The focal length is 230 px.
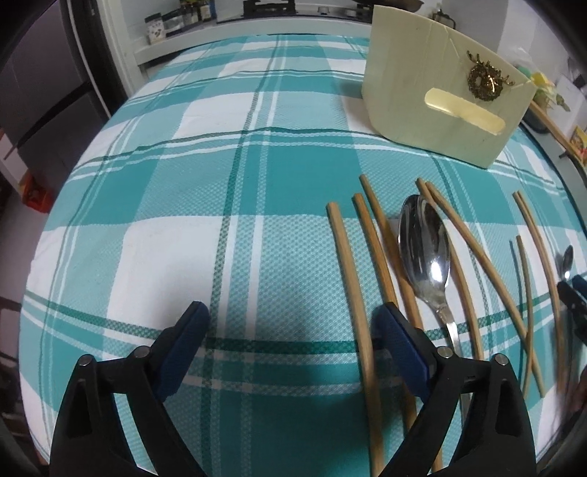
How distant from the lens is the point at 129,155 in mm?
181

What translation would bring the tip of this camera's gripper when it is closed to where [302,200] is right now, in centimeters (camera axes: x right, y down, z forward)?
(0.7, -6.2, 1.5)

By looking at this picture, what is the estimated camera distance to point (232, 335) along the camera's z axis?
0.107 metres

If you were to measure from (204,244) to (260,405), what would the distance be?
0.097 metres

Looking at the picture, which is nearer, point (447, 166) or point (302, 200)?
point (302, 200)

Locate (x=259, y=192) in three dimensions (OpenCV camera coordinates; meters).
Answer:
(-0.021, -0.034, 0.149)

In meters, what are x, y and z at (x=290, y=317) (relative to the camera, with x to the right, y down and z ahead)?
(-0.001, 0.038, 0.111)

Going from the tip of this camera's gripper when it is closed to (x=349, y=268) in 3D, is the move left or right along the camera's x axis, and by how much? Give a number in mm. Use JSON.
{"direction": "right", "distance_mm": 32}

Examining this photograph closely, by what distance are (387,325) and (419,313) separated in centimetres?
2.9

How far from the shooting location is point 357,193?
0.479 feet

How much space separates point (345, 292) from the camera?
11.8cm

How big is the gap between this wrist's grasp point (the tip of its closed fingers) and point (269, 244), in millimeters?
36

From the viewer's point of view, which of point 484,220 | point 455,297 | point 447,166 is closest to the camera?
point 455,297

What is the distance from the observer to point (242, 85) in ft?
0.775

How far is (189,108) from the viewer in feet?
0.702

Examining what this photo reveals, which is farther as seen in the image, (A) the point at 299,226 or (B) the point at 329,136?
(B) the point at 329,136

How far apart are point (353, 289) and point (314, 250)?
3.2 cm

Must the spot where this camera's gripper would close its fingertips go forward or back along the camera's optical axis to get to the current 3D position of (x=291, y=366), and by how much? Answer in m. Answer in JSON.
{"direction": "back", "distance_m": 0.031}

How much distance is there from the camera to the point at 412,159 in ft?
0.550

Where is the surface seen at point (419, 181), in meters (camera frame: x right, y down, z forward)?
(0.099, -0.047, 0.150)

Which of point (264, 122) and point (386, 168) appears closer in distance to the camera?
point (386, 168)

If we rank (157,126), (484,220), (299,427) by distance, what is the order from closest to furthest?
(299,427), (484,220), (157,126)

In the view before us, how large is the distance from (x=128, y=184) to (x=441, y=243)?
24.3 centimetres

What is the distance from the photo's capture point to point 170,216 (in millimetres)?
142

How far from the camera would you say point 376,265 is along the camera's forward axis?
0.407 ft

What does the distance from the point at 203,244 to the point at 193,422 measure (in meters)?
0.105
